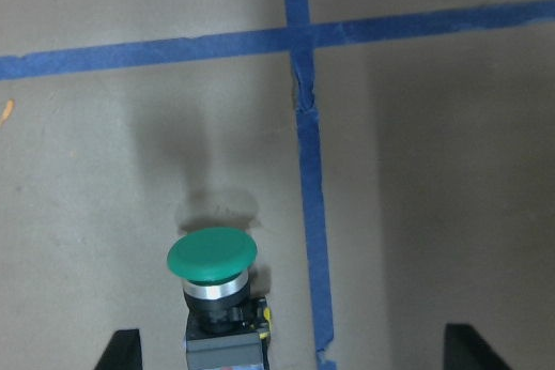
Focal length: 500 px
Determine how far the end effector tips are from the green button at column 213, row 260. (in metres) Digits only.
0.054
